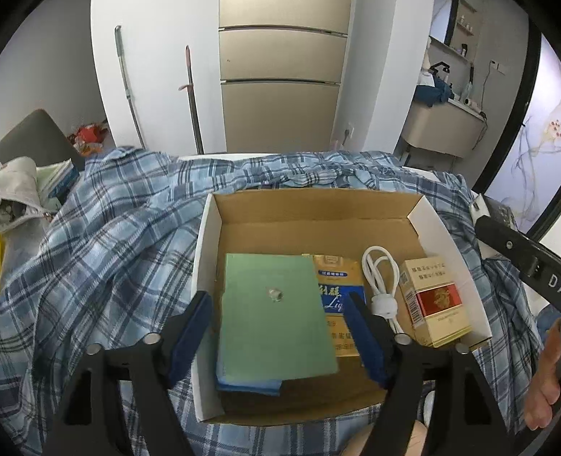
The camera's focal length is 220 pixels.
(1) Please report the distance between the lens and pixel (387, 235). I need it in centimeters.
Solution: Somewhere near 23.1 cm.
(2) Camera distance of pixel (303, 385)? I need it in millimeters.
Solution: I'd estimate 131 mm.
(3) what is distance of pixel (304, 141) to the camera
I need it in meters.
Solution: Around 1.047 m.
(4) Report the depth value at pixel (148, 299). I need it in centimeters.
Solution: About 16.5 cm from the camera.
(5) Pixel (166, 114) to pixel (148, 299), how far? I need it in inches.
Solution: Straight line: 59.7 in.
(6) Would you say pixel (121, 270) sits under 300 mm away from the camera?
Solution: yes
